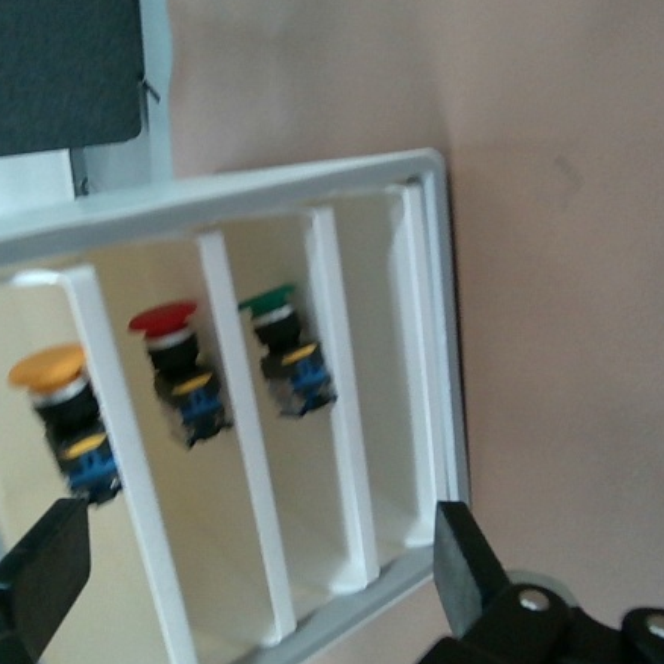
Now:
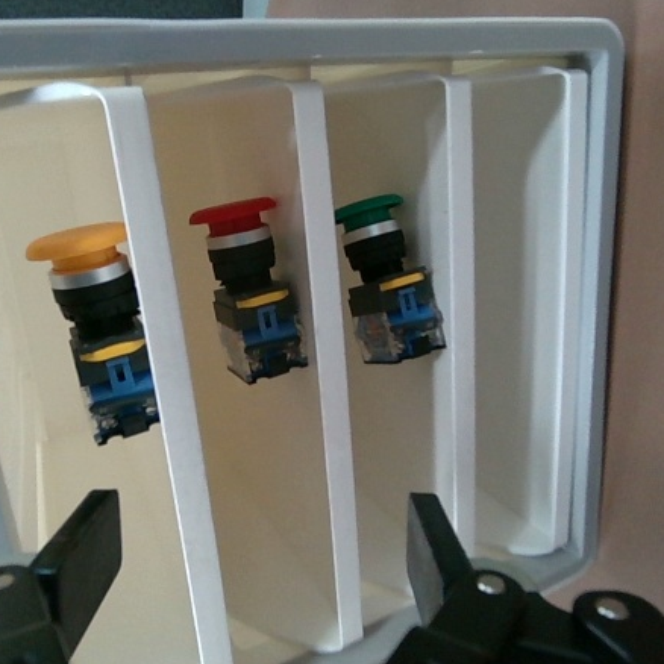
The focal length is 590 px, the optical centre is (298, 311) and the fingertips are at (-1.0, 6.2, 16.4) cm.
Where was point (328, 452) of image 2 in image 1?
[253, 489]
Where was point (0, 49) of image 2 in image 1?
out of view
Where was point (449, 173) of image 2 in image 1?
[323, 274]
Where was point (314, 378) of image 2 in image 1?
[237, 439]
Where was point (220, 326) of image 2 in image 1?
[161, 404]
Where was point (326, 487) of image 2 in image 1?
[255, 517]
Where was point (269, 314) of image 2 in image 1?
[198, 393]
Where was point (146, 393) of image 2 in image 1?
[111, 471]
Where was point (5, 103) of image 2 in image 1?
out of view
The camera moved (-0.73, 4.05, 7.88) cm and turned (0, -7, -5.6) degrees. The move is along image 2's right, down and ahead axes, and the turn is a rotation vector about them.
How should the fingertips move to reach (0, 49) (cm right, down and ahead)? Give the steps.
In image 1: out of view, so can't triangulate
Depth by eye: about 16.0 cm
Right of the camera: about -8.2 cm
Down from the camera: about -7.2 cm
Offset = (right, down, depth) - fingertips = (-8.2, -7.2, 16.0) - (-1.0, 6.2, 16.4) = (-7.2, -13.4, -0.4) cm
Between the fingers? no
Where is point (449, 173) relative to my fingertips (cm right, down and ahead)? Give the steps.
In image 1: (323, 274)
Lens distortion: small
With the camera's turn undone = (323, 274) rotated by (0, 7, 5.6) degrees = (399, 280)
Shift in y = 280 - 173 = 107 px
Pixels from centre = 280 - 311 = -31 px
Depth = (focal length * move down - pixels from centre * move ahead) / shift = (590 * 4.05 - (-31) * 7.88) / 107 = (2389.5 - (-244.28)) / 107 = 2633.78 / 107 = 24.6 cm
Right of the camera = (x - centre x) * depth / focal length = (449 - 298) * 24.6 / 590 = 6.3 cm
Down from the camera = (y - centre y) * depth / focal length = (173 - 311) * 24.6 / 590 = -5.8 cm
Offset = (right, down, depth) - fingertips = (6.3, -5.8, 24.6) - (-1.0, 6.2, 16.4) = (7.3, -12.0, 8.2) cm
Between the fingers? no
